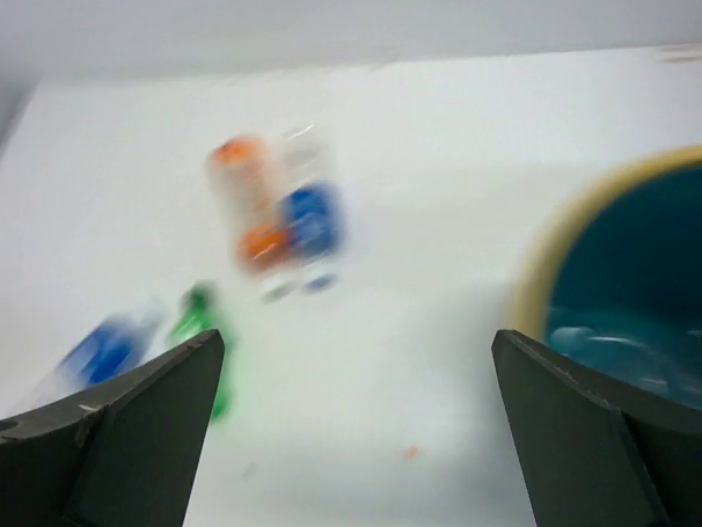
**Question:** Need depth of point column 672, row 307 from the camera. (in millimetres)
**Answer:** 411 mm.

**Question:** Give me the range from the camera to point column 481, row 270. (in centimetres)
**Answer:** 53.7 cm.

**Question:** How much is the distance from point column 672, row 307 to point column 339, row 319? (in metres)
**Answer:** 0.342 m.

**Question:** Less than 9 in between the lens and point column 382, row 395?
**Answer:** No.

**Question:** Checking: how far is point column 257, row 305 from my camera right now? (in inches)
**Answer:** 22.8 in.

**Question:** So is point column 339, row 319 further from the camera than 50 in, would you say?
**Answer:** No.

